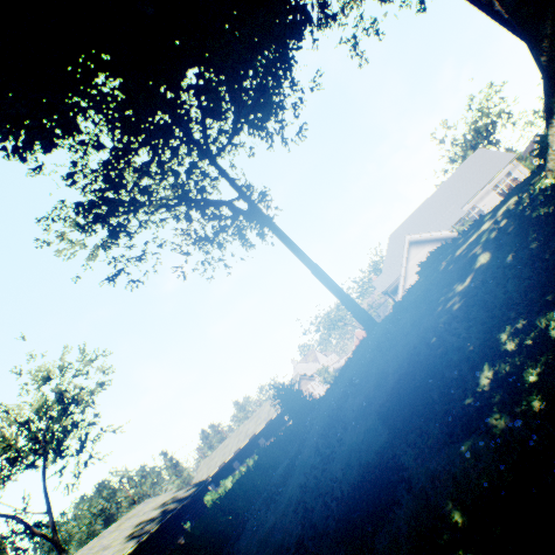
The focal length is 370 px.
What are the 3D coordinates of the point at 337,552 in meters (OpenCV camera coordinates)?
(0.96, 4.39, 5.81)

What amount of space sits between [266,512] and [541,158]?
13.0 meters

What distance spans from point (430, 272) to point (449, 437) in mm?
6410

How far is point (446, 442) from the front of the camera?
16.6 feet

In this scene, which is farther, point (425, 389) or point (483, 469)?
point (425, 389)

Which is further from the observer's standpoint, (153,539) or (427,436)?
(153,539)

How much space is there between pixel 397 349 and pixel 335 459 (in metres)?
2.93

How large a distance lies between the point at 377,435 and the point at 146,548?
2409 cm

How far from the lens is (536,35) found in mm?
7067

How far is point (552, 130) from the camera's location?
6.96 m

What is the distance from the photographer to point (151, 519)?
25760mm

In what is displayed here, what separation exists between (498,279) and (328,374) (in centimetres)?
7114

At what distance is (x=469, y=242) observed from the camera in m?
8.97

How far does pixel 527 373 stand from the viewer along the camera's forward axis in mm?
4471

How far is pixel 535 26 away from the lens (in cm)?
705

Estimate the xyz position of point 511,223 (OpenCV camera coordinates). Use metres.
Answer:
(4.66, -1.05, 7.15)

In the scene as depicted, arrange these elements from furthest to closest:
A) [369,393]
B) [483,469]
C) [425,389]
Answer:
[369,393] → [425,389] → [483,469]

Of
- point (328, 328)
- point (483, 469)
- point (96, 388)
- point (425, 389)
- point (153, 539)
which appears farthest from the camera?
point (328, 328)

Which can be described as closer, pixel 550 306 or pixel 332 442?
pixel 550 306

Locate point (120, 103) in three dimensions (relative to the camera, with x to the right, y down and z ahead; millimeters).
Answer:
(-6471, -7228, 16278)

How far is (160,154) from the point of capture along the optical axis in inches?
828

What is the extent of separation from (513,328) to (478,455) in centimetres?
192

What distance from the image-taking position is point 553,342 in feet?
14.5
